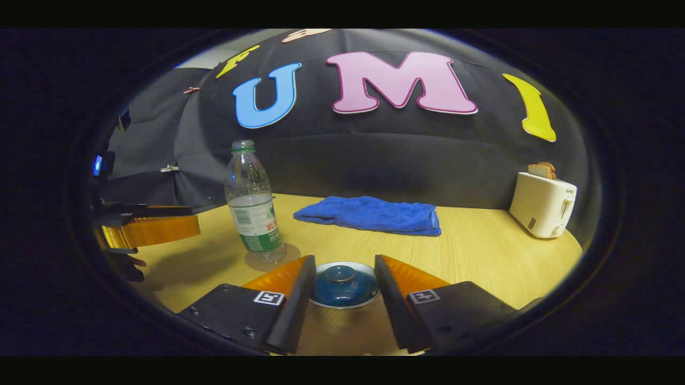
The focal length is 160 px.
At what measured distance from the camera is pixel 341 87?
0.313 meters

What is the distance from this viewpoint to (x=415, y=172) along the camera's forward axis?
0.386 metres

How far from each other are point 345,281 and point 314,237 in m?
0.189

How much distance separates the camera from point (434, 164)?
1.157ft

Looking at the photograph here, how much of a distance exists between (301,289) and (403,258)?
0.181 meters

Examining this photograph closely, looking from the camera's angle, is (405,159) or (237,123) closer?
(405,159)

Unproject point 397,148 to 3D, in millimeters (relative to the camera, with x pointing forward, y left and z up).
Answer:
(368, -138, 161)

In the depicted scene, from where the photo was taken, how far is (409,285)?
85mm

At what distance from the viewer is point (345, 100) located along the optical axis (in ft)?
1.096

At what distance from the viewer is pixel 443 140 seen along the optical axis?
307mm

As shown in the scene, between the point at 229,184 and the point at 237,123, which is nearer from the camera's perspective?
the point at 229,184

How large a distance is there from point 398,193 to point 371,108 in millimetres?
276

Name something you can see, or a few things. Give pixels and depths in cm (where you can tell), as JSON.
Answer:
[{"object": "white toaster", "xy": [542, 203]}, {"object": "folded blue towel", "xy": [372, 215], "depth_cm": 36.9}, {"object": "blue teacup lid", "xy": [343, 283], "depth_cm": 11.9}]

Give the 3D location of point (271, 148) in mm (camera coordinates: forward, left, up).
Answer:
(500, 255, 228)

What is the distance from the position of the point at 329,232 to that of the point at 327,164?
247mm

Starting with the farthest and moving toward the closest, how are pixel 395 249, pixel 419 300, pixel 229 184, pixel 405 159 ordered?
pixel 405 159 > pixel 395 249 > pixel 229 184 > pixel 419 300

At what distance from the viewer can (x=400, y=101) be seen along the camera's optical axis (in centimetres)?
29.0

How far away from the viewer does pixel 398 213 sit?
14.40 inches
